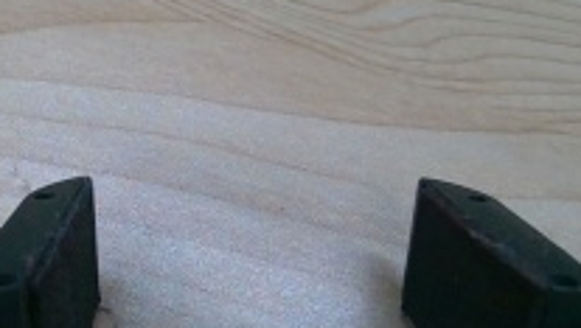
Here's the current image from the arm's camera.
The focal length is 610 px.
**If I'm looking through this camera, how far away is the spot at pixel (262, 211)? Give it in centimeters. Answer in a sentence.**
From where the picture was taken, the spot at pixel (262, 211) is about 12.0 centimeters away.

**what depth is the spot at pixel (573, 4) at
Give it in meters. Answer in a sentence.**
Seen from the camera, the spot at pixel (573, 4) lies at a depth of 0.164 meters.

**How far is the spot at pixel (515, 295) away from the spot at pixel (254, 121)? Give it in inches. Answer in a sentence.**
The straight-line distance between the spot at pixel (515, 295) and the spot at pixel (254, 121) is 2.8 inches.

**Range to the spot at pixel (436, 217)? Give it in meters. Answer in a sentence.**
The spot at pixel (436, 217) has a depth from the camera of 0.091 meters.

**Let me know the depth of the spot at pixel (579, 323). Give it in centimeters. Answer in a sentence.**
The distance between the lens and the spot at pixel (579, 323) is 7.1 centimeters.

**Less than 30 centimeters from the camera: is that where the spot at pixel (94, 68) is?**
Yes.

